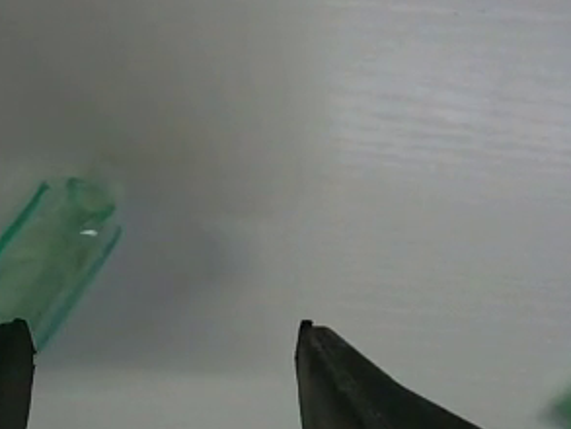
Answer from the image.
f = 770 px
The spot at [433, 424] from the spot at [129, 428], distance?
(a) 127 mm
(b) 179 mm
a
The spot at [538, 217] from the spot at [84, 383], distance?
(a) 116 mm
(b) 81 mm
a
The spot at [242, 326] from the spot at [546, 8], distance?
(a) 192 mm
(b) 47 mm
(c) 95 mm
c
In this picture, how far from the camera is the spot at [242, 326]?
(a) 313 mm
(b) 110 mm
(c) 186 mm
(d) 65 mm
c
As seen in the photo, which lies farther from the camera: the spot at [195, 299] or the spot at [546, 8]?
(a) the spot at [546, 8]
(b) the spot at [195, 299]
b
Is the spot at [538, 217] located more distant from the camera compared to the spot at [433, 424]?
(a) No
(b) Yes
b
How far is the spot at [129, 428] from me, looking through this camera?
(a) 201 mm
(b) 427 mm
a
